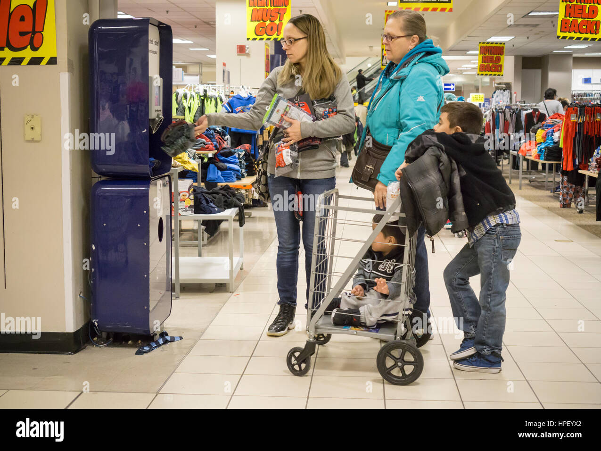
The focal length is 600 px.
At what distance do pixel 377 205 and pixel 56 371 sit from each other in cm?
182

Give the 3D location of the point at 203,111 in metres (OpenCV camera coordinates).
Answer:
(-1.37, -1.62, 8.58)

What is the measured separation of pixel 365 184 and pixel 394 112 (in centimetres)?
40

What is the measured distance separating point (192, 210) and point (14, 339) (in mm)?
1980

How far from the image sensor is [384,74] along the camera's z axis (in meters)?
3.34

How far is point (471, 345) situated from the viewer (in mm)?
3176

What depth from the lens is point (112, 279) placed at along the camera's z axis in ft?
10.9

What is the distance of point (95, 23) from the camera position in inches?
125

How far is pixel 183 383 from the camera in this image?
2.91m

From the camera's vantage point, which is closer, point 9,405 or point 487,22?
point 9,405

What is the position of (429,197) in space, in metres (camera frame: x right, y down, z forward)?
(0.57, -0.12, 2.69)

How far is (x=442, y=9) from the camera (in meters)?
9.80

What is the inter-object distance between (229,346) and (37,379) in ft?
3.35

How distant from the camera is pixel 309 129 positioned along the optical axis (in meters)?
3.31

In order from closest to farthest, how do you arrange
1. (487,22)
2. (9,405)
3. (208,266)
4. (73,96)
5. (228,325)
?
(9,405), (73,96), (228,325), (208,266), (487,22)

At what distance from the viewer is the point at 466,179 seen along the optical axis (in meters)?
2.86

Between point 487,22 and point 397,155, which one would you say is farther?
point 487,22

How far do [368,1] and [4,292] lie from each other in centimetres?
1435

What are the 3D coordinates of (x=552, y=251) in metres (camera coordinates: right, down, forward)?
(2.56, 0.26, 6.16)

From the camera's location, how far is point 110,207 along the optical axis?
10.7ft

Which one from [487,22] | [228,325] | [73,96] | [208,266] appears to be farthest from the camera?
[487,22]

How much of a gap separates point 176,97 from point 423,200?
20.3ft
